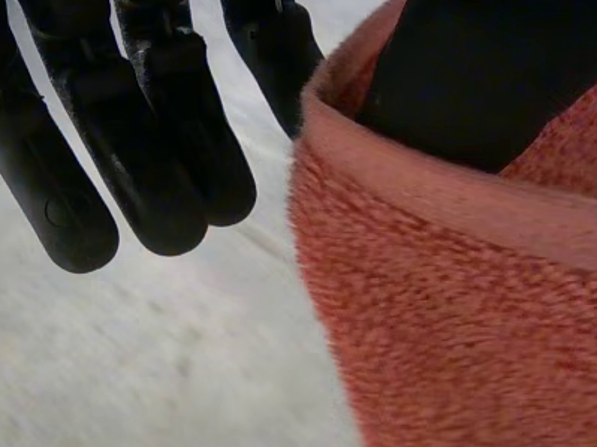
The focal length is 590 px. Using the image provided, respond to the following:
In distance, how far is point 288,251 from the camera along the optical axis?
2.168ft

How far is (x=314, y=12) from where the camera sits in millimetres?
945

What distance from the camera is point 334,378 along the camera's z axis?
1.831 ft

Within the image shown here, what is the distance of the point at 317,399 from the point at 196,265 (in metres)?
0.219

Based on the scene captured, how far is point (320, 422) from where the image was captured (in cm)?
53.7

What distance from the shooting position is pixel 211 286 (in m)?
0.653

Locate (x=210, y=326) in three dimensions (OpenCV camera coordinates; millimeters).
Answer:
(-95, 111, 620)

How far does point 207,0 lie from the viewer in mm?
1028

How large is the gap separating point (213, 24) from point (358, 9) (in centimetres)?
23.7

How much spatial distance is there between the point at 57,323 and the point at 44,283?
68 mm

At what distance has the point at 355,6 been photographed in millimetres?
930

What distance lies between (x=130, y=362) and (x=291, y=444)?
0.198 metres

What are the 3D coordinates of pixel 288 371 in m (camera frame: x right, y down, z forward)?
(-0.011, 0.146, 0.573)

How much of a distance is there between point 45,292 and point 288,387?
334 mm

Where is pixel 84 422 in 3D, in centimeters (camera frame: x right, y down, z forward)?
(-22.1, 20.6, 57.6)

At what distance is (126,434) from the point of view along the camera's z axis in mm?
560

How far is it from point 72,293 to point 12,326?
82 mm

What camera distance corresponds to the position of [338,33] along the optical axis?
897 millimetres
